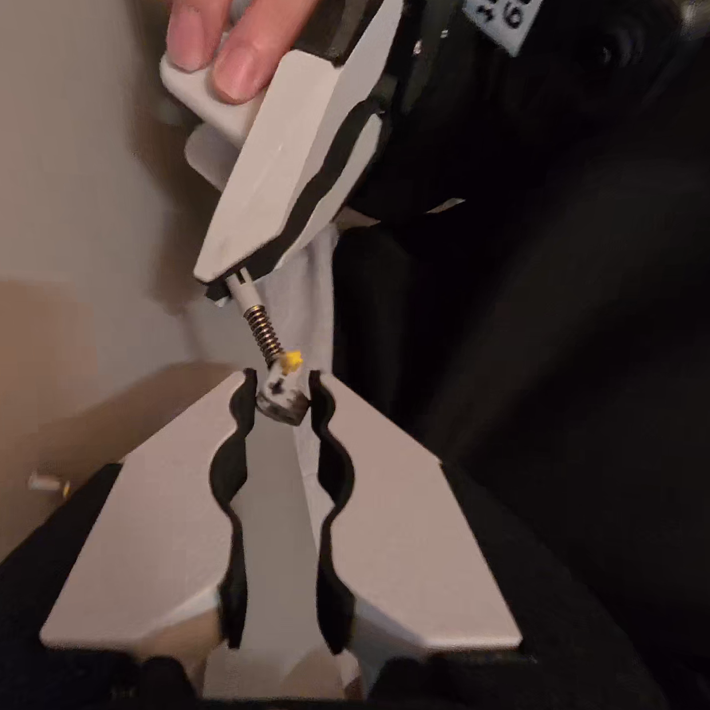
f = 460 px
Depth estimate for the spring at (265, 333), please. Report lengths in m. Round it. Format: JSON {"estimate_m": 0.14}
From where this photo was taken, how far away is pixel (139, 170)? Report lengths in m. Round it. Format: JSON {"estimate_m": 0.20}
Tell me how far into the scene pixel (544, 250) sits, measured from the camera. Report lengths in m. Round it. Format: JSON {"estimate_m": 0.30}
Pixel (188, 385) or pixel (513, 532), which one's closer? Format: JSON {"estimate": "pixel (513, 532)"}
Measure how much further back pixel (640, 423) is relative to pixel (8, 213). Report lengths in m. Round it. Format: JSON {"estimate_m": 0.12}
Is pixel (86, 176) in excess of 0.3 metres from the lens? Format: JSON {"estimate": false}
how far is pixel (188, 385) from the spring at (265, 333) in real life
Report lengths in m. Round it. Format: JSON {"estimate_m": 0.07}
